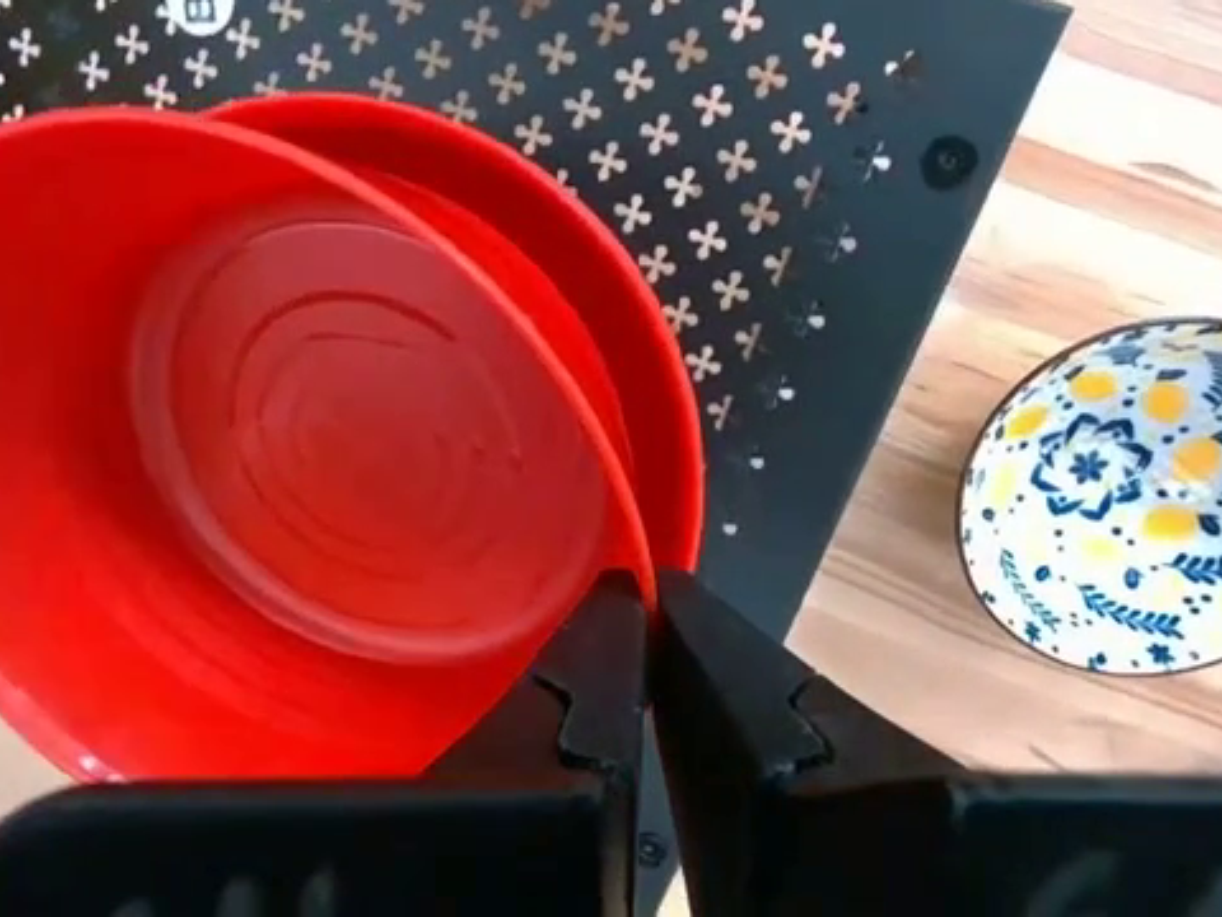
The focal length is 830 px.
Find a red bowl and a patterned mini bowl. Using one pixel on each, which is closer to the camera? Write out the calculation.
Red bowl: at (390, 138), depth ≈ 12.7 cm
Patterned mini bowl: at (1164, 482), depth ≈ 30.0 cm
Comparison: 12.7 < 30.0
Closer: red bowl
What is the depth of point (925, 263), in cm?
16.3
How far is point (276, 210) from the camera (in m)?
0.13
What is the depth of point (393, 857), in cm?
3.6
